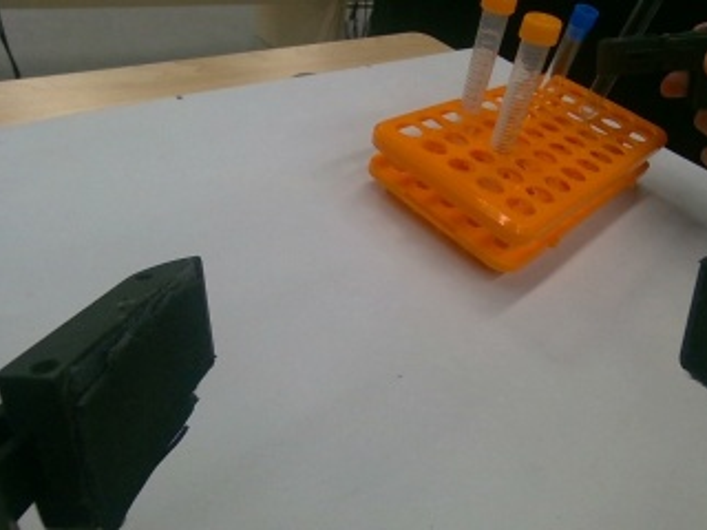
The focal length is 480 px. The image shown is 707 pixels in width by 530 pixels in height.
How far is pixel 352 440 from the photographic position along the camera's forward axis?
0.205 metres

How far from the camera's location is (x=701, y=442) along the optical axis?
22.7cm

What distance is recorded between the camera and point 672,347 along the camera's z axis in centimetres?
27.1

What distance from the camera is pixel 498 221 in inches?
10.14

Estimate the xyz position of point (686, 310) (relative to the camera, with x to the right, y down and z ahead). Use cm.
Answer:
(22.0, 3.0, 29.7)

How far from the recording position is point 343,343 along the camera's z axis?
0.789ft

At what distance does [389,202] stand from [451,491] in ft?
0.634

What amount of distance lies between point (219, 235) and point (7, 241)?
10.1 cm

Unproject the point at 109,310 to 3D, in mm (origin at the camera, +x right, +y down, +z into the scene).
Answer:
(-35, 7, 73)

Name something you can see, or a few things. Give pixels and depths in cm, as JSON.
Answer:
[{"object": "orange rack", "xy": [524, 186], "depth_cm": 28.2}]

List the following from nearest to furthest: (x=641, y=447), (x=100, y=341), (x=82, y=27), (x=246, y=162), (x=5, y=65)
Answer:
(x=100, y=341) → (x=641, y=447) → (x=246, y=162) → (x=5, y=65) → (x=82, y=27)

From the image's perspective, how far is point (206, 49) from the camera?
203.1 centimetres

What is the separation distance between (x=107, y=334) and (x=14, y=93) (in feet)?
1.374

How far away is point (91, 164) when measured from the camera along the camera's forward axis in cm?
31.0

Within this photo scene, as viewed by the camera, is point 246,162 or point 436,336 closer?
point 436,336

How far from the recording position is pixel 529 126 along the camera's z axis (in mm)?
342

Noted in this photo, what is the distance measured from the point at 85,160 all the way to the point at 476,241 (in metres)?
0.247

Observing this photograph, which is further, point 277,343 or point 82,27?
point 82,27
